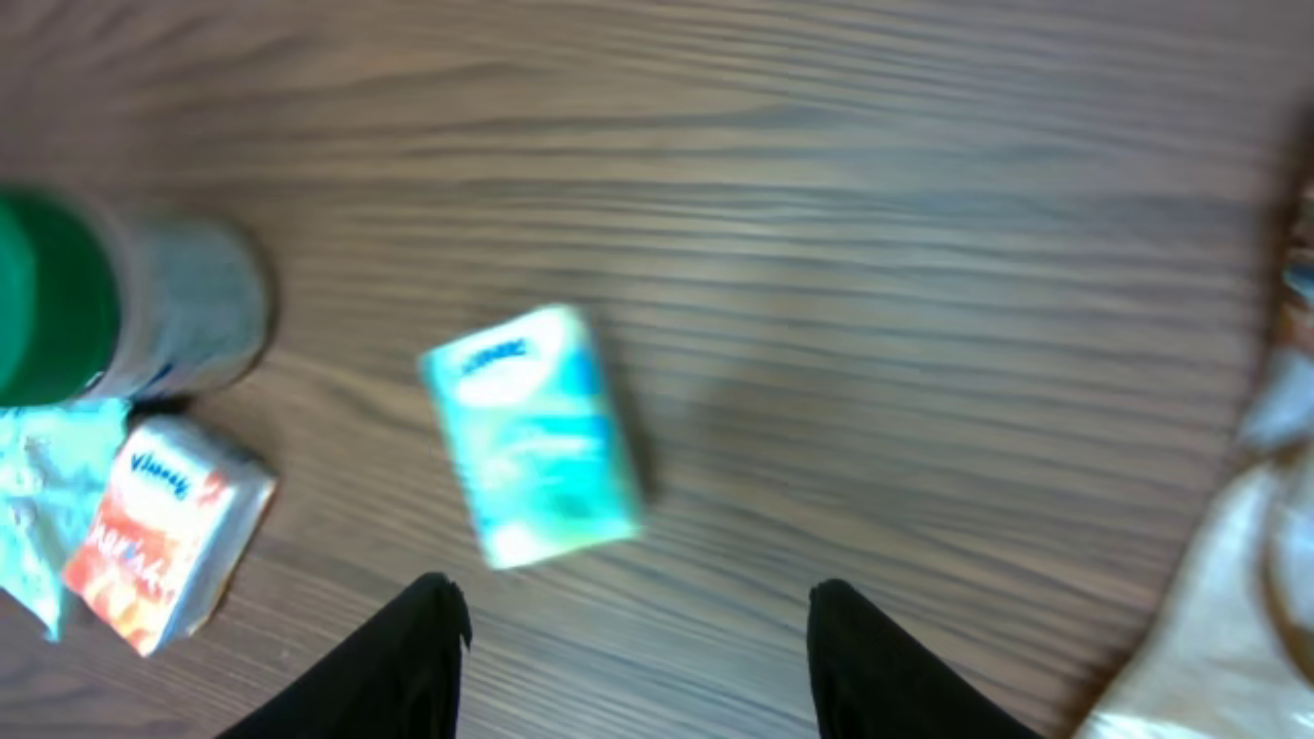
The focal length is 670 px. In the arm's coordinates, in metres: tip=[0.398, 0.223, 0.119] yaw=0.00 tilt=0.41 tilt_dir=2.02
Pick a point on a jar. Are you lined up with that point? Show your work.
Jar: at (134, 286)
Going straight down, the gripper lands at: (723, 451)
Gap right in the picture ~ -0.171 m
Gap up in the picture ~ 0.051 m
Picture right, in the arm's axes = (cos(yaw), sin(yaw)) = (cos(0.00), sin(0.00)) = (1.000, 0.000)
Picture up, in the arm's axes = (-sin(yaw), cos(yaw)) = (0.000, 1.000)
Move = gap right * picture right + gap up * picture up = -0.171 * (1.000, 0.000) + 0.051 * (0.000, 1.000) = (-0.171, 0.051) m
Goal = tip + move = (0.398, 0.223) + (-0.171, 0.051) = (0.227, 0.274) m
Distance to move = sqrt((-0.171)**2 + 0.051**2) = 0.178 m
Lined up (within 0.02 m)? 0.178 >= 0.02, so no
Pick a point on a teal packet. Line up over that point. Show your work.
Teal packet: at (514, 378)
Going straight down, the gripper lands at: (723, 451)
Gap right in the picture ~ -0.061 m
Gap up in the picture ~ 0.024 m
Picture right, in the arm's axes = (cos(yaw), sin(yaw)) = (cos(0.00), sin(0.00)) = (1.000, 0.000)
Picture up, in the arm's axes = (-sin(yaw), cos(yaw)) = (0.000, 1.000)
Move = gap right * picture right + gap up * picture up = -0.061 * (1.000, 0.000) + 0.024 * (0.000, 1.000) = (-0.061, 0.024) m
Goal = tip + move = (0.398, 0.223) + (-0.061, 0.024) = (0.337, 0.247) m
Distance to move = sqrt((-0.061)**2 + 0.024**2) = 0.066 m
Lined up already (within 0.02 m)? 0.066 >= 0.02, so no
